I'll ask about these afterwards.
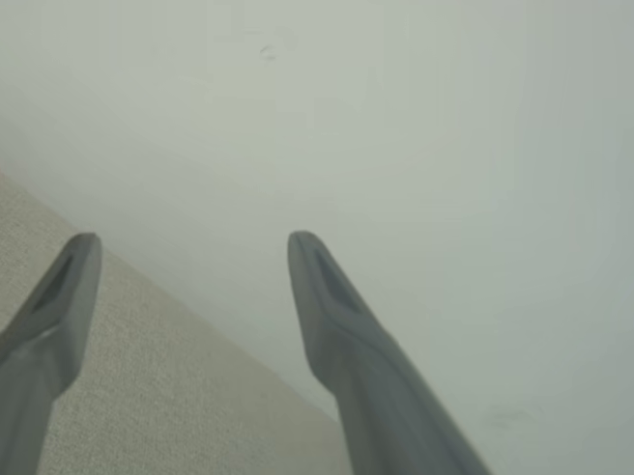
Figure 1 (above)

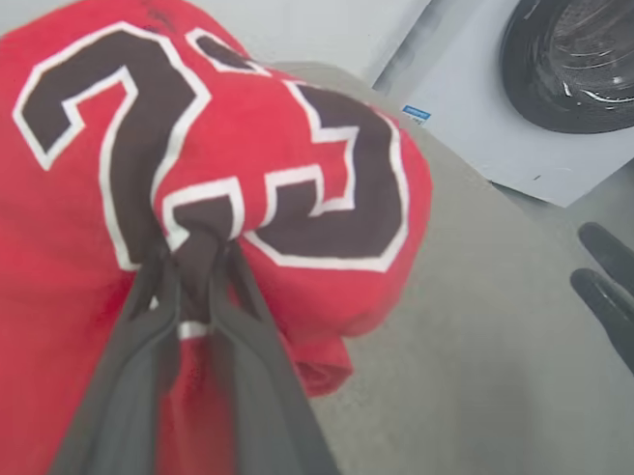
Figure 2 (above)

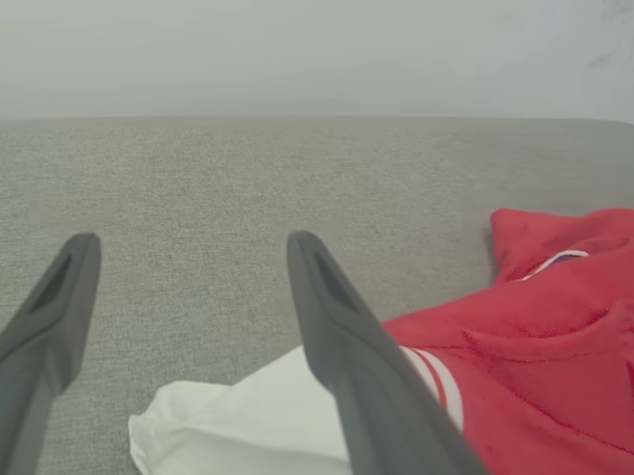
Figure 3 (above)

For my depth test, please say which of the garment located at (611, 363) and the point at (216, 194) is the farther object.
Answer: point at (216, 194)
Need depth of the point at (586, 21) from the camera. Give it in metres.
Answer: 0.768
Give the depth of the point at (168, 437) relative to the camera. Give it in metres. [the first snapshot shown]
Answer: 0.327
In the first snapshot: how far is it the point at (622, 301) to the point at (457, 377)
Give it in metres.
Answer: 0.280
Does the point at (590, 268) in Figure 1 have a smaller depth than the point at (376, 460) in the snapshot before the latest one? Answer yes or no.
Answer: No.
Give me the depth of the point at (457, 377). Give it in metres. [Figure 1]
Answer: 0.855
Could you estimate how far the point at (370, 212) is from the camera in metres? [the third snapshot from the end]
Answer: 0.694
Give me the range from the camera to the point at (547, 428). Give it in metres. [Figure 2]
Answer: 0.411
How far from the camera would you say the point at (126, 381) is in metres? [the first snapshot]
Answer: 0.330
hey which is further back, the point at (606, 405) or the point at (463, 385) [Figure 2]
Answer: point at (606, 405)
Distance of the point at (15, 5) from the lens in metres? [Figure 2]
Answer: 0.408
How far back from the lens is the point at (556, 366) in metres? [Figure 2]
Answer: 0.461
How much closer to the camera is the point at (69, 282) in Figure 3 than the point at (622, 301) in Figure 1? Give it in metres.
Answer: 0.771
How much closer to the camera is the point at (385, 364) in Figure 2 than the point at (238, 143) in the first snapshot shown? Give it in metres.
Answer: 0.263
